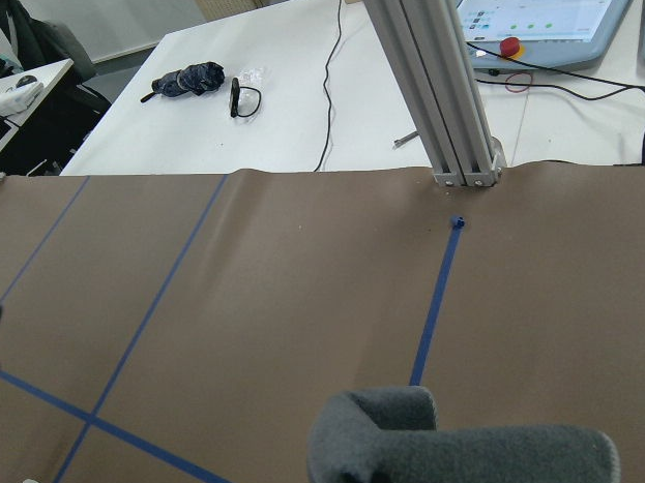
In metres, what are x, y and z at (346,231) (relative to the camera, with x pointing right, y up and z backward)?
(0.029, 0.013, -0.587)

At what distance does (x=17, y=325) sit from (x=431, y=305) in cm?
70.9

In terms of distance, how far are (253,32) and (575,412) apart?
3.938 ft

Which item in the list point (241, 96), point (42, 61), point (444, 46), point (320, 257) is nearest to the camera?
point (444, 46)

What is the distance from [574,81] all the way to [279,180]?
45.0 cm

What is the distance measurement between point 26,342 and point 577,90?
92.0 cm

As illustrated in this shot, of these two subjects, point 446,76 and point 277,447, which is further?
point 277,447

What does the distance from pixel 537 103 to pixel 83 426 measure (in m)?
0.76

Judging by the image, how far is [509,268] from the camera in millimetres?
464

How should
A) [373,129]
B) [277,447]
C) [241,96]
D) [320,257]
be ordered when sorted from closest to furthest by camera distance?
[277,447]
[320,257]
[373,129]
[241,96]

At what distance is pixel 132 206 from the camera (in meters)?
0.85

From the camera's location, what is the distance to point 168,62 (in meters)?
1.43

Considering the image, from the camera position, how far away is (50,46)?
2.30m

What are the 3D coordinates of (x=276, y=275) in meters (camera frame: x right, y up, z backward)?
(-0.057, -0.043, -0.599)

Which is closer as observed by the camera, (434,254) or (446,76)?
(446,76)

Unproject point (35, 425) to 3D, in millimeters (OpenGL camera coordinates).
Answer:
(-388, -250, -647)

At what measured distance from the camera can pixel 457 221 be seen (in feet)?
1.69

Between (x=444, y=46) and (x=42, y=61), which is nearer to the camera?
(x=444, y=46)

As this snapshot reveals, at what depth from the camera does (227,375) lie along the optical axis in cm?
54.8

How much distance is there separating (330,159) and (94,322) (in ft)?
1.51

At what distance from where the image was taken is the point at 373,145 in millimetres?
814

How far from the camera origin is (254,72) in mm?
1147

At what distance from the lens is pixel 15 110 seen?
1.82 m
